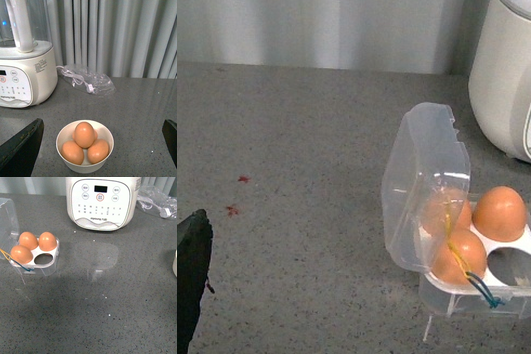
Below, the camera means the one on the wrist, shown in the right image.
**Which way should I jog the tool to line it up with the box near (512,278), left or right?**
right

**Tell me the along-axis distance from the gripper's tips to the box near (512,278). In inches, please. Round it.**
5

